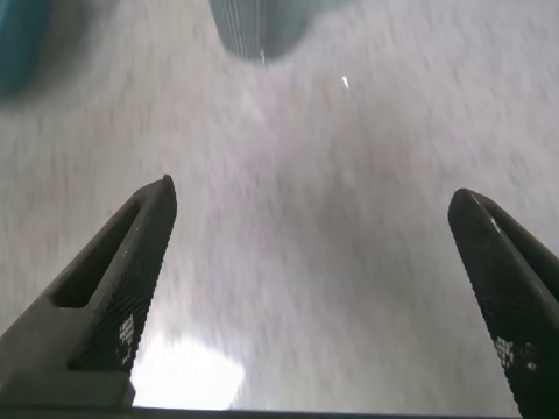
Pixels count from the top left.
From the camera's viewpoint, the closer of the point at <481, 189> and the cup seen at <259, 23> is the cup seen at <259, 23>.
The depth at the point at <539, 359> is 7.8 cm.
Looking through the camera, the point at <496, 300> is about 9.5 cm away.
How much farther the point at <471, 56> is than the point at <27, 343> from the camera: 25.8 cm.
Seen from the camera, the point at <458, 97> lies at a depth of 31.8 cm.
Relative to the camera, the point at <301, 244> sits at a depth of 29.3 cm.
The segment joining the cup seen at <259, 23> and the point at <27, 343> has a length of 25.4 cm.
